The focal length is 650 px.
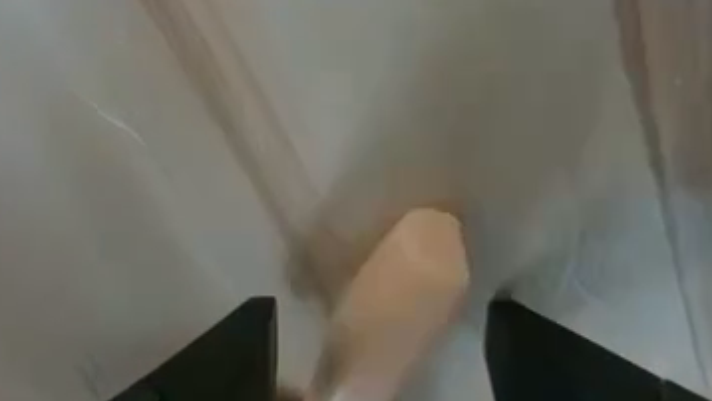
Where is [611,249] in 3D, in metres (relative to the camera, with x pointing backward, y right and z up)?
(-0.105, 0.041, -0.008)

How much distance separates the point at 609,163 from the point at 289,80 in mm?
49

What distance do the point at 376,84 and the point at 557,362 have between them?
0.04 m

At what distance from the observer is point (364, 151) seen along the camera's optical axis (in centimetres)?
10.0

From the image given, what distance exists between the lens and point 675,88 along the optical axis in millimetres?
92

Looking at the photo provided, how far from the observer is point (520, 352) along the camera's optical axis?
0.301ft

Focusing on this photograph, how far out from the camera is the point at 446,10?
3.50 inches

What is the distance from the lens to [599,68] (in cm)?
9.1

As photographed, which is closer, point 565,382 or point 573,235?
point 565,382

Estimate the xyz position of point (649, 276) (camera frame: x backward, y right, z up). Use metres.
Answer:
(-0.107, 0.048, -0.013)

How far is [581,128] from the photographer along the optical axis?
0.10 m

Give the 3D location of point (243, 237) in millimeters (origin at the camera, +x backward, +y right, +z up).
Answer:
(-109, -19, -6)

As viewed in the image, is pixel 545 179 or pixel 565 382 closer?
pixel 565 382

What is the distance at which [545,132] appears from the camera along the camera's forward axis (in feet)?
0.32

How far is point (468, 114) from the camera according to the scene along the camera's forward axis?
9.6 centimetres

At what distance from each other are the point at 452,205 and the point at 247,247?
3.5cm

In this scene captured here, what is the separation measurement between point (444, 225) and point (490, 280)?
0.02 m

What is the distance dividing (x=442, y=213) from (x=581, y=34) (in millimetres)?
32

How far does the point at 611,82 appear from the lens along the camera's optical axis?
92 mm

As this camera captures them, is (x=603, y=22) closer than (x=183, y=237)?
Yes
